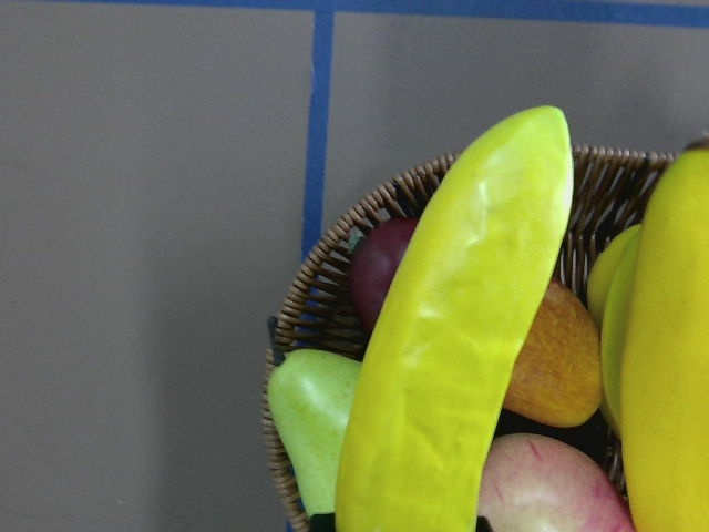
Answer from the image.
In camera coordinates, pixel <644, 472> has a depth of 18 centimetres.
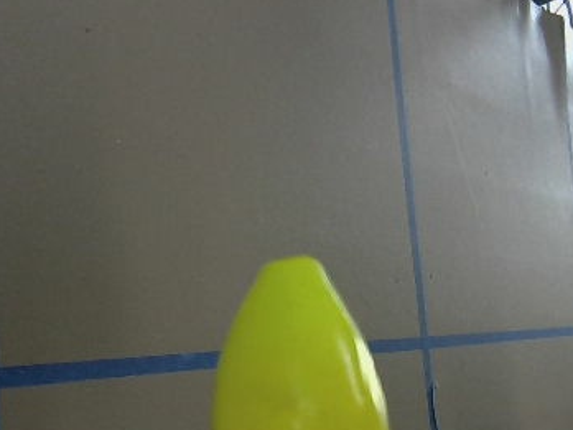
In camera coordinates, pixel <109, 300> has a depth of 40 centimetres.
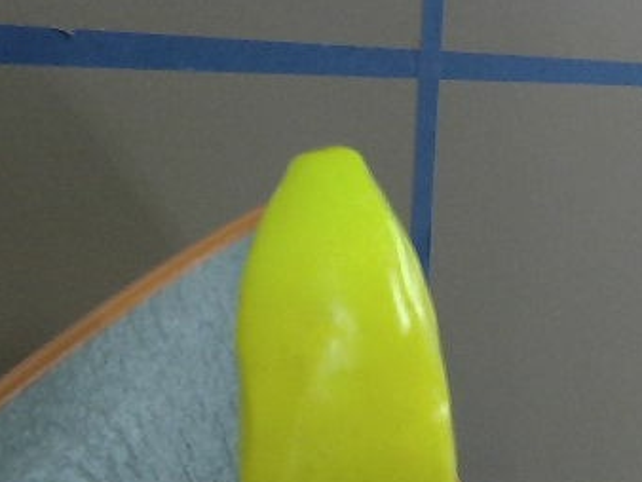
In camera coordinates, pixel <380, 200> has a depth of 15 centimetres.
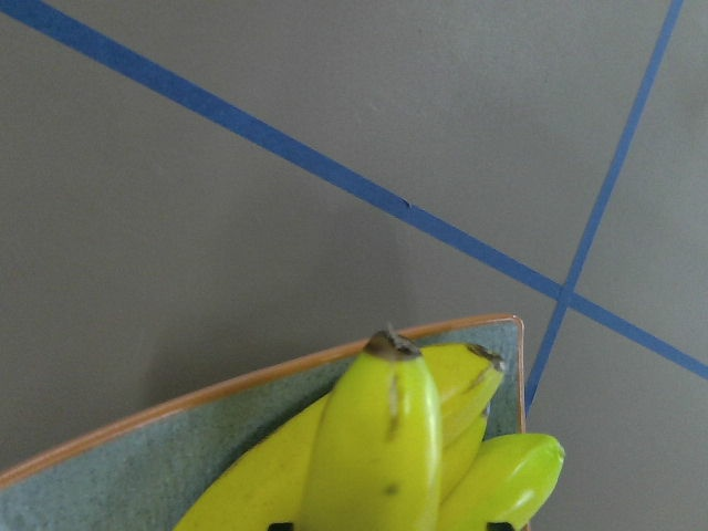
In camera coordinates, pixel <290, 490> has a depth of 16 centimetres.
